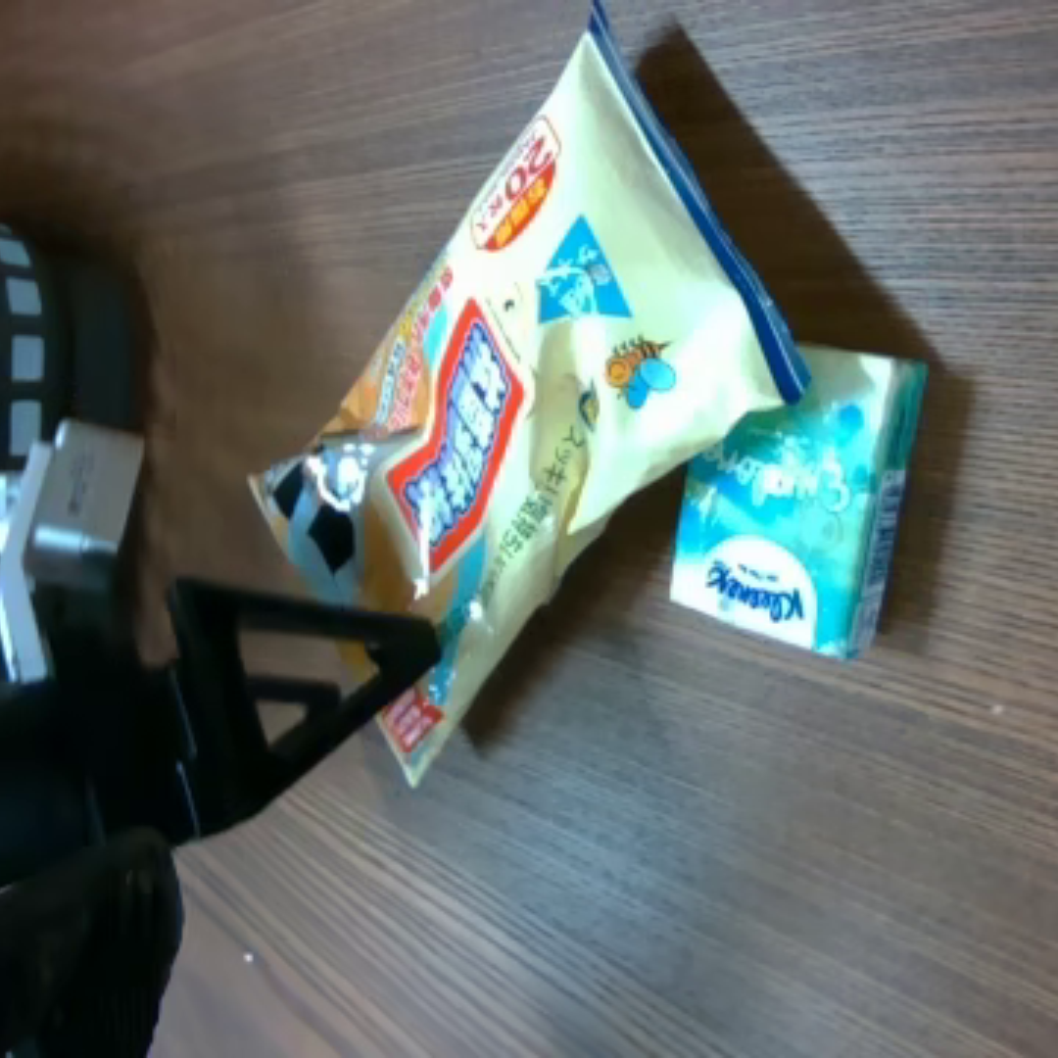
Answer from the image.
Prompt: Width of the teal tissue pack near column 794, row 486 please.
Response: 5.4 cm.

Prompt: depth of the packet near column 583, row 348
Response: 24.5 cm.

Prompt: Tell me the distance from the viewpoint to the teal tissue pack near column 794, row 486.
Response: 23.4 cm.

